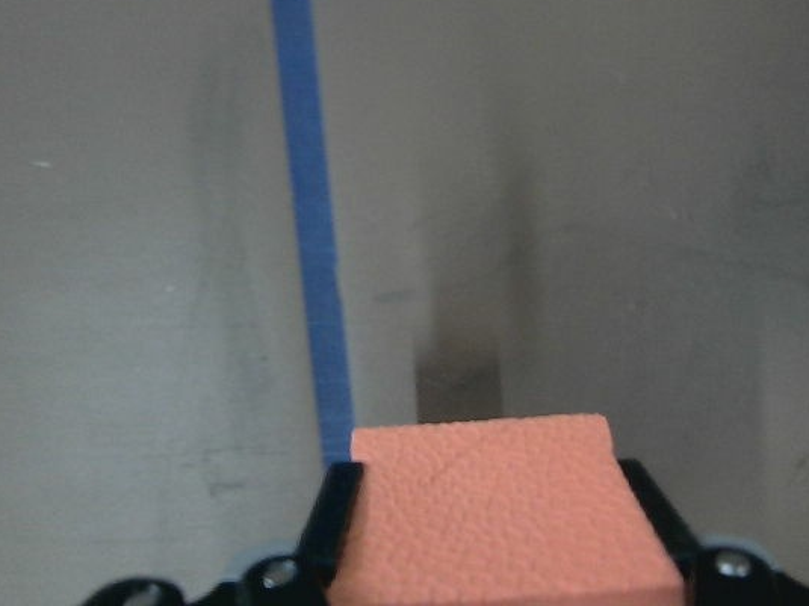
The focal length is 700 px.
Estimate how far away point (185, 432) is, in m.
0.19
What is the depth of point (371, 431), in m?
0.15
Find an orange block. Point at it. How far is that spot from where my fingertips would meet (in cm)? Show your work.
Where the fingertips would meet: pixel (483, 498), depth ≈ 16.0 cm
Orange block: pixel (496, 511), depth ≈ 12.3 cm
Ahead = object depth - fingertip depth = 12.3 - 16.0 = -3.7 cm
Right of the fingertips ≈ -0.1 cm
Down from the fingertips ≈ -1.1 cm
Total distance = √(ahead² + right² + down²) = √((-3.7)² + (-0.1)² + (-1.1)²) = 3.9 cm
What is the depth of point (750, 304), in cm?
18.2
